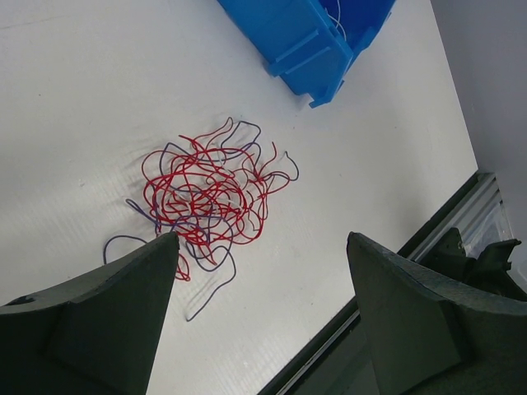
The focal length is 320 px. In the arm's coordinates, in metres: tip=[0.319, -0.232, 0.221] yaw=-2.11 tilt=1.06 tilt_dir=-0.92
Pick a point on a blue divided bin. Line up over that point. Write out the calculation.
Blue divided bin: at (302, 44)
Spot straight below the gripper: (150, 229)
Offset right in the image ≈ 0.129 m
Offset up in the image ≈ 0.192 m
Image right, in the arm's axes = (cos(yaw), sin(yaw)) = (cos(-2.11), sin(-2.11)) = (-0.513, -0.858)
Image up, in the arm's axes = (-sin(yaw), cos(yaw)) = (0.858, -0.513)
Move = offset right × image right + offset up × image up = 0.129 × (-0.513, -0.858) + 0.192 × (0.858, -0.513) = (0.099, -0.209) m
New position = tip + move = (0.319, -0.232) + (0.099, -0.209) = (0.418, -0.441) m
Distance to move = √(0.099² + (-0.209)²) = 0.231 m
Already lined up (within 0.02 m)? 0.231 ≥ 0.02, so no
